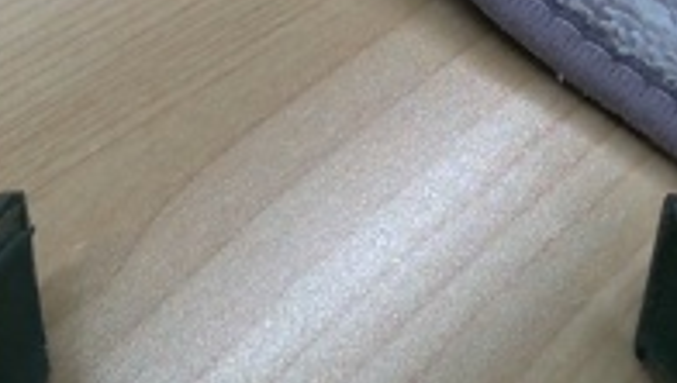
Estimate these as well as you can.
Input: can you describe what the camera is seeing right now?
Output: it's a close view of a light wood-grain surface with a bright patch of light reflecting off it. a fuzzy greyish-purple fabric item with a stitched edge pokes in at the top right. dark gripper fingers show at the left and right edges.
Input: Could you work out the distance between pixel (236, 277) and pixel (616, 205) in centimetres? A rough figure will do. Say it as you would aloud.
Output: Six centimetres
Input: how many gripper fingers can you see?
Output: there are two, one on each side.
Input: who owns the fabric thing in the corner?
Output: i can't tell who owns it from the photo.
